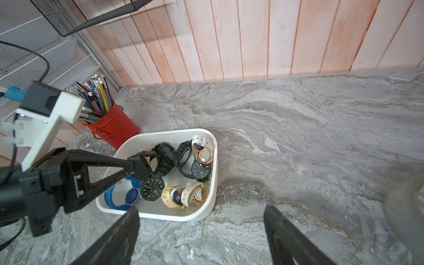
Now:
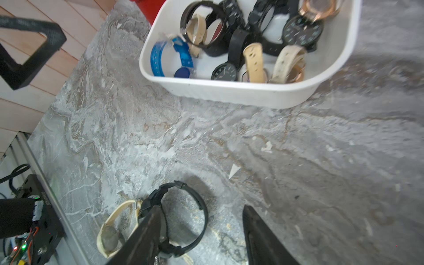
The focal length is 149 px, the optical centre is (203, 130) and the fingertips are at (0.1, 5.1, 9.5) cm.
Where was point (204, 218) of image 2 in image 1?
out of view
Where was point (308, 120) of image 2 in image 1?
[214, 227]
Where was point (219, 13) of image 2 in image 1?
[155, 154]
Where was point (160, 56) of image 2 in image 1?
[111, 193]
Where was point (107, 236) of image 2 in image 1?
out of view
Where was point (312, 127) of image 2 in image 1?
[216, 233]
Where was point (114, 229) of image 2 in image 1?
out of view
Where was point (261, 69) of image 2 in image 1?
[172, 203]
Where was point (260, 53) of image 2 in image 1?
[169, 195]
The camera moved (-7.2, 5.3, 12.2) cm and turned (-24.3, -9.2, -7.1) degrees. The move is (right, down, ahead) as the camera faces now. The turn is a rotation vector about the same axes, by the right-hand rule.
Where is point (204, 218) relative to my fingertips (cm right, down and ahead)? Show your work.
Same point in image 1: out of view, so can't triangulate
Depth by eye ~ 18.6 cm
Right of the camera ~ 0.1 cm
Down from the camera ~ 10.2 cm
From the fingertips = (right, down, depth) - fingertips = (0.1, 10.2, 18.6) - (0.1, 5.1, 9.5) = (0.0, 5.1, 9.1) cm
Is that point where the fingertips would close? no
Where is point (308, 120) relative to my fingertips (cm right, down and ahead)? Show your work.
Same point in image 1: (214, 227)
Lens distortion: small
Without the rotation = (214, 227) rotated by (24.3, 9.2, 7.1) degrees = (228, 156)
Parallax in x = 228 - 308 = -80 px
Pixels from centre = 228 - 203 = 25 px
Depth = (focal length * move right - pixels from centre * move ahead) / parallax = (149 * (-7.2) - 25 * 12.2) / (-80) = (-1072.8 - 305) / (-80) = -1377.8 / (-80) = 17.2 cm
Right of the camera = (x - centre x) * depth / focal length = (308 - 203) * 17.2 / 149 = 12.1 cm
Down from the camera = (y - centre y) * depth / focal length = (120 - 130) * 17.2 / 149 = -1.2 cm
From the fingertips = (right, down, depth) - fingertips = (12.1, -1.2, 17.2) - (0.1, 5.1, 9.5) = (12.0, -6.3, 7.7) cm
Is that point where the fingertips would close? no
